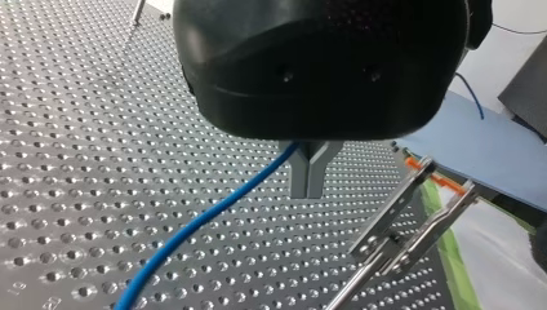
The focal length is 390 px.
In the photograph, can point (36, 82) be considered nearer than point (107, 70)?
Yes

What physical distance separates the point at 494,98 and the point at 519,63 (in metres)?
0.137

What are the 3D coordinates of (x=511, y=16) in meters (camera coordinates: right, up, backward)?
(0.770, 0.498, -1.294)

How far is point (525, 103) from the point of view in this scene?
130.1 cm

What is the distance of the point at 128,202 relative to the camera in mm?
306

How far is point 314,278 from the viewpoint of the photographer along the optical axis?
13.66 inches

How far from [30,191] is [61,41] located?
27.3 cm

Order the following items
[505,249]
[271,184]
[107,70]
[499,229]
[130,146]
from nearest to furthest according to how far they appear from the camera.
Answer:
1. [130,146]
2. [271,184]
3. [107,70]
4. [505,249]
5. [499,229]

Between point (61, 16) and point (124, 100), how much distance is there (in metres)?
0.203

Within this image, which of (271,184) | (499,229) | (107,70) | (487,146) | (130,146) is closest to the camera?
(130,146)

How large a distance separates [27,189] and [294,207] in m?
0.247

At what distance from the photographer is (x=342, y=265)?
379 mm

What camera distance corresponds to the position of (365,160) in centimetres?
65.8

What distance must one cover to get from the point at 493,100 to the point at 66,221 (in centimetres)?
150.5

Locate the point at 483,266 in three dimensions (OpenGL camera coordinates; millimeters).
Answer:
(288, -139, -552)

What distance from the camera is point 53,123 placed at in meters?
0.339

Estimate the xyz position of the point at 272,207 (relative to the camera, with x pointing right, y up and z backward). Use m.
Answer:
(-0.005, -0.041, -0.405)

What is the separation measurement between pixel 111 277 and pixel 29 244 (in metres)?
0.052

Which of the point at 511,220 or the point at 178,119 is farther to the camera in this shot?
the point at 511,220

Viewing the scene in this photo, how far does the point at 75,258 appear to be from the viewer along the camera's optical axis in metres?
0.244

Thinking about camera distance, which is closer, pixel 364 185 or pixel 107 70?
pixel 107 70

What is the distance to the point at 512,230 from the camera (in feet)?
2.592

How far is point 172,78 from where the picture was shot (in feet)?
1.775
